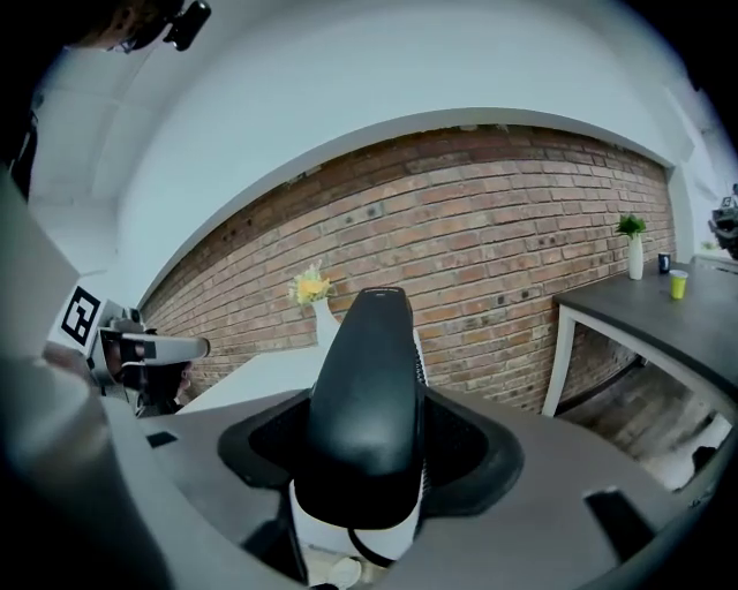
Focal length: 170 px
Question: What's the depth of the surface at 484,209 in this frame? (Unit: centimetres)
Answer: ~48.6 cm

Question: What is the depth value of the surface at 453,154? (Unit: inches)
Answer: ~18.2 in

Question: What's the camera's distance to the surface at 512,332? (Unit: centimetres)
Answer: ~54.5 cm

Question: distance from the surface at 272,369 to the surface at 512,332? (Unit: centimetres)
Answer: ~92.4 cm

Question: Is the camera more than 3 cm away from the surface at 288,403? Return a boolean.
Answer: True

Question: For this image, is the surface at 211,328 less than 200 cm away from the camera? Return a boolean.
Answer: True

